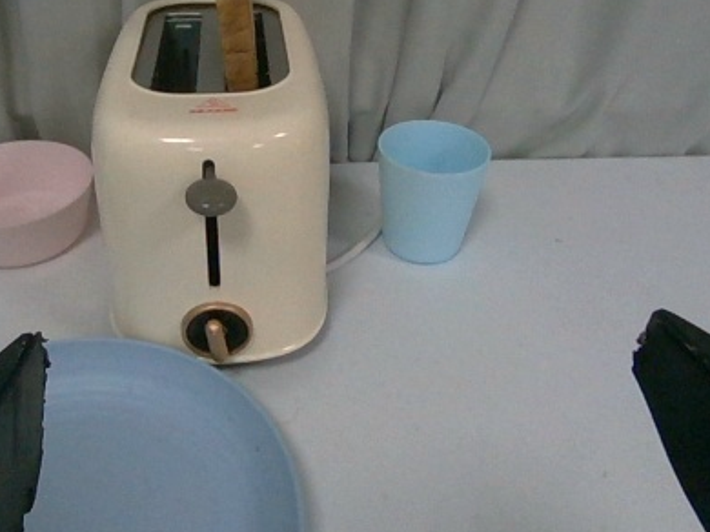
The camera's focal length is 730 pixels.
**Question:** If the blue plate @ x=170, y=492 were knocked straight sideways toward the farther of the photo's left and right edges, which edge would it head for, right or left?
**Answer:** right

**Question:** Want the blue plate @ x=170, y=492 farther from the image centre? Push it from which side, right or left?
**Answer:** right

